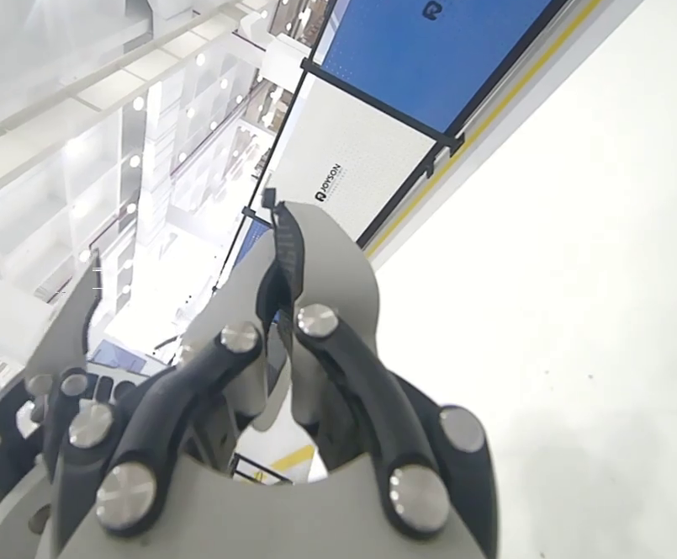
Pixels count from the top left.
Work out how far the spot at pixel (378, 0) is from the spot at pixel (194, 203). [cm] Number only. -> 877
Is the spot at pixel (194, 203) farther from the camera than the spot at pixel (515, 89), or is it the other way around? -> spot at pixel (194, 203)
depth from camera for the spot at pixel (485, 157)
[cm] Number only. -> 204
